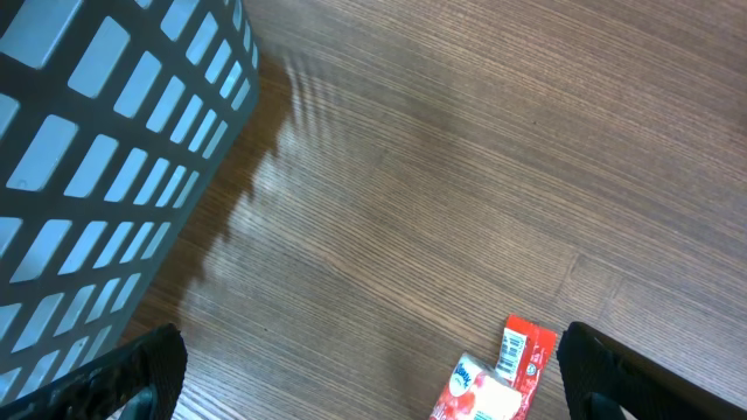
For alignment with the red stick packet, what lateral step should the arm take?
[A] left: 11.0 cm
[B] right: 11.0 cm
B
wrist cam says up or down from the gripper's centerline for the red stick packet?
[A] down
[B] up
A
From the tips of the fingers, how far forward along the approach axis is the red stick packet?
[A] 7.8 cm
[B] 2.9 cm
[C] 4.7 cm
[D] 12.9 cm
D
